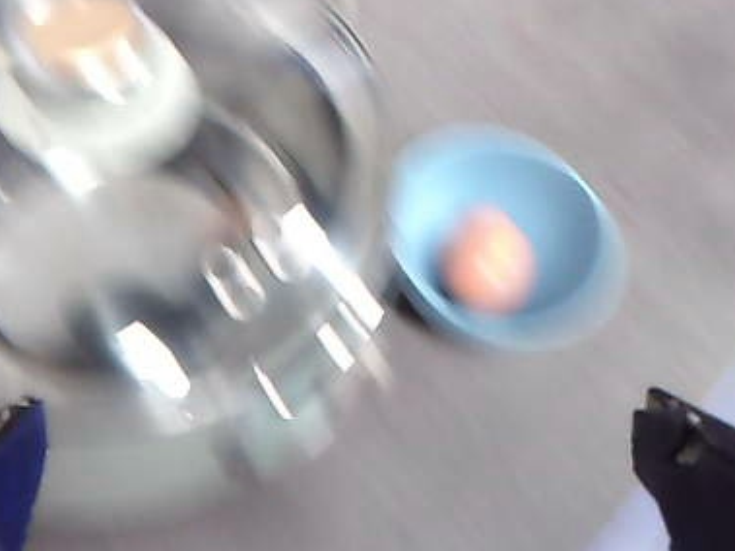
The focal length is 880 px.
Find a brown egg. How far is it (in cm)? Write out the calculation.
Position in the image: (487, 260)
Edge pixels: (451, 242), (534, 284)
Apparent span = sqrt((534 - 451)**2 + (284 - 242)**2) = 93 px
Real span ~ 5.0 cm
Depth = focal length * real span / apparent span = 880 * 5.0 / 93 = 47.3 cm
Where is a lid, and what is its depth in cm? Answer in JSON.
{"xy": [171, 247], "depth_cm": 43.4}
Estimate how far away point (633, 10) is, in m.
0.620
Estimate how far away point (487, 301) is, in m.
0.462
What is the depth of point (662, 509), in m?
0.107
